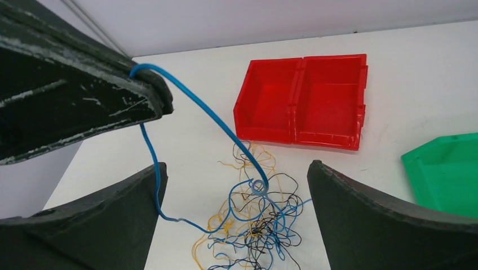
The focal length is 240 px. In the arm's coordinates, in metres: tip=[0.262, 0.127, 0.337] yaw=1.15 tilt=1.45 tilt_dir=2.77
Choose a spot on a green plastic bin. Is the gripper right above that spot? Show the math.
Green plastic bin: at (440, 164)
Going straight down, the gripper lands at: (233, 163)
Offset right in the image ≈ 0.230 m
Offset up in the image ≈ 0.098 m
Image right, in the arm's axes = (cos(yaw), sin(yaw)) = (cos(1.15), sin(1.15)) = (0.408, 0.913)
Image up, in the arm's axes = (-sin(yaw), cos(yaw)) = (-0.913, 0.408)
Move = offset right · image right + offset up · image up = 0.230 · (0.408, 0.913) + 0.098 · (-0.913, 0.408) = (0.004, 0.250) m
Target = tip + move = (0.262, 0.127) + (0.004, 0.250) = (0.266, 0.377) m
Length of the move = √(0.004² + 0.250²) = 0.250 m
Lined up (within 0.02 m)? 0.250 ≥ 0.02, so no
